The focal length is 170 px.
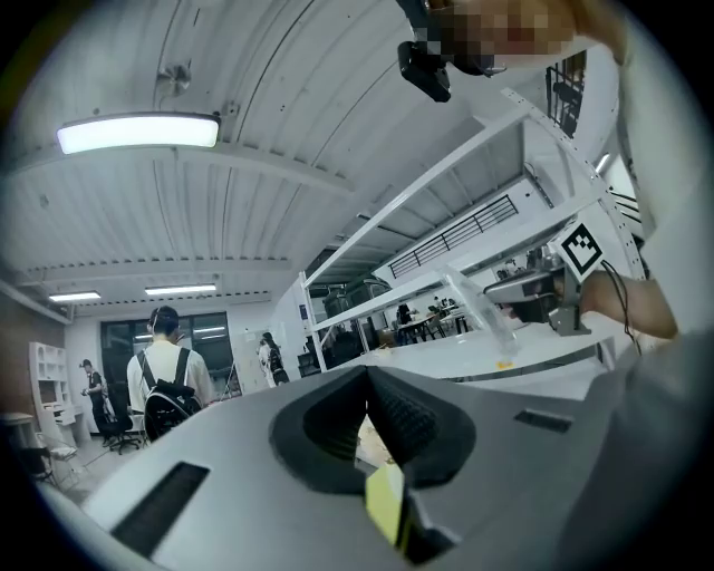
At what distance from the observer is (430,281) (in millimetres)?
701

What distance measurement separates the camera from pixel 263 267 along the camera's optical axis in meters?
2.740

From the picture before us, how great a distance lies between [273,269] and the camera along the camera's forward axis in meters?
2.851

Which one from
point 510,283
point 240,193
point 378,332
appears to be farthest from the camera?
point 378,332

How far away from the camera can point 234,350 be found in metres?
3.053

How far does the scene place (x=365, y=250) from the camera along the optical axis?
4.226 ft

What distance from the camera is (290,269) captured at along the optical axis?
3102 mm

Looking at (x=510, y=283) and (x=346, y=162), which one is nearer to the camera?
(x=510, y=283)

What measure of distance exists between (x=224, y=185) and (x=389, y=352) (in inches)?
88.45

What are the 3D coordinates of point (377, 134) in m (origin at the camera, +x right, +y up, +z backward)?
(0.170, 1.435, -1.287)

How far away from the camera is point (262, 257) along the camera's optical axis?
8.847ft

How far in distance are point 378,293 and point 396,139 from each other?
1545mm

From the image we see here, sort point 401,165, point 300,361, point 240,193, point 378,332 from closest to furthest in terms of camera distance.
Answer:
point 240,193, point 401,165, point 300,361, point 378,332

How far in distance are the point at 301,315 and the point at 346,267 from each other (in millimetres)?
3669

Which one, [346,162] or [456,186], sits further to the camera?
[346,162]

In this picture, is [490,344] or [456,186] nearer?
[490,344]

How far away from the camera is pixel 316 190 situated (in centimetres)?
178.2

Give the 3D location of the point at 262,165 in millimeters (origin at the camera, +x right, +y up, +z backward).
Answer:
(-779, 958, -1077)

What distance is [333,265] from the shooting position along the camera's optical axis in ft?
4.551

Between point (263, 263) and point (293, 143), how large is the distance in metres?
2.141

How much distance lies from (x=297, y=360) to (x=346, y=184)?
13.763 ft

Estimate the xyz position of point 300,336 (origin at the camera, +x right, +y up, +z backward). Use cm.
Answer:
(-163.3, -143.2, -440.6)

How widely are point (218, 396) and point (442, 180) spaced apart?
516.4 centimetres
